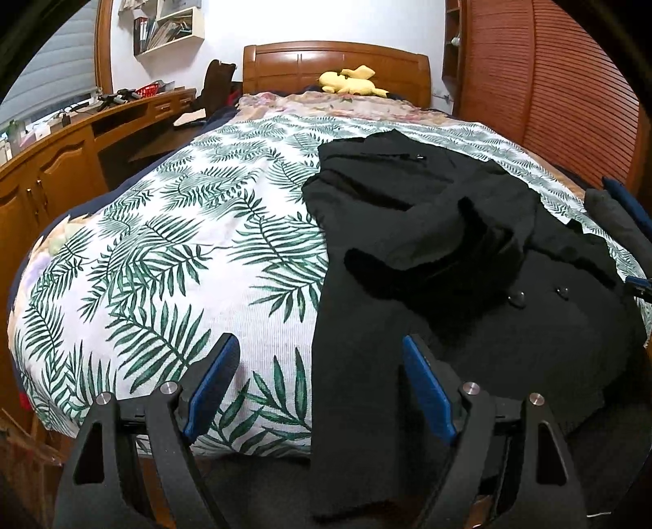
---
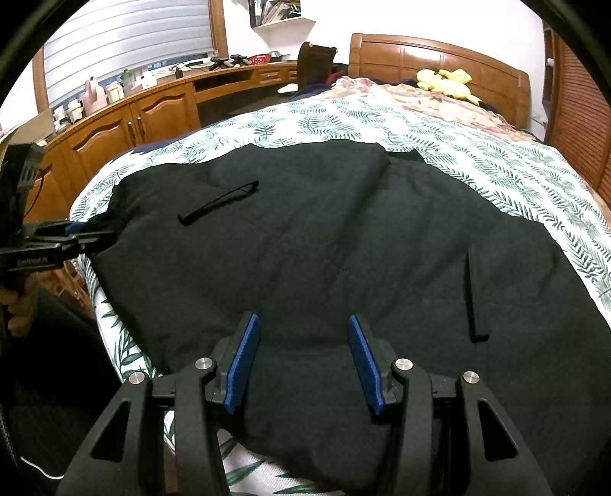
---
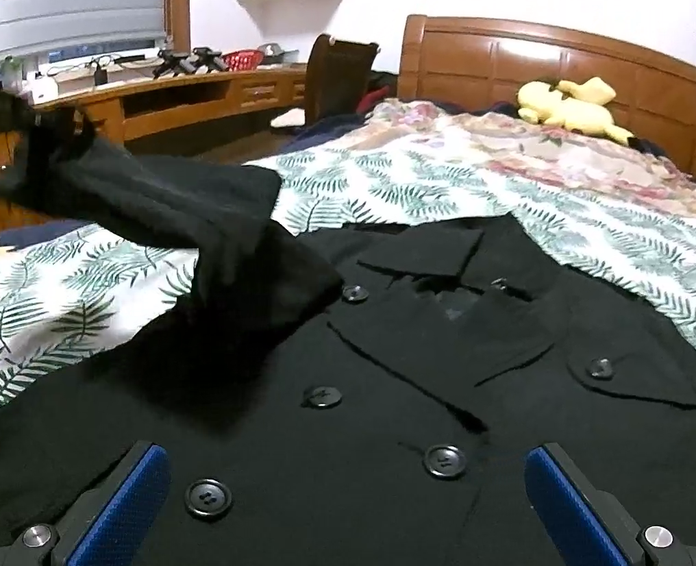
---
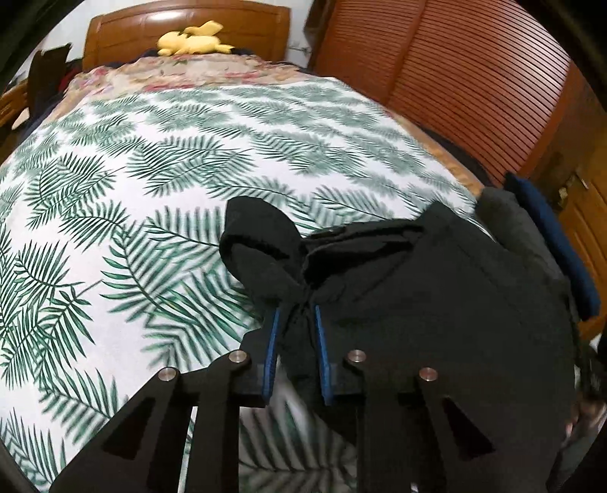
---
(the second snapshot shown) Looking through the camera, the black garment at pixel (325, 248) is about 175 mm away.
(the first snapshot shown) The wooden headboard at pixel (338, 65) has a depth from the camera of 1325 mm.
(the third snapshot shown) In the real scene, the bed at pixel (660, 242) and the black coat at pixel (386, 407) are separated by 614 mm, point to point.
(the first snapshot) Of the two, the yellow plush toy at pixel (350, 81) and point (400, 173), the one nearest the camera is point (400, 173).
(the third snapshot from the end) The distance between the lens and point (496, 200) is 277 mm.
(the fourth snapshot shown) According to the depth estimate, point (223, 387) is 61 mm from the camera.
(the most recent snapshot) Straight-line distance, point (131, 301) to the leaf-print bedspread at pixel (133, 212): 106 mm.
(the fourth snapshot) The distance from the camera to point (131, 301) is 146 mm.
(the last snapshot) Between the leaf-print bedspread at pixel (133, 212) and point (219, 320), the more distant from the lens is the leaf-print bedspread at pixel (133, 212).
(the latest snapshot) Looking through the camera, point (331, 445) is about 115 mm away.
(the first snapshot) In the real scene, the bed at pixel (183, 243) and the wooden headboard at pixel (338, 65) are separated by 1834 mm, point to point.
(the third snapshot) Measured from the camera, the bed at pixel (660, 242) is 585 mm away.
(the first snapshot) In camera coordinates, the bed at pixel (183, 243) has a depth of 211 mm.
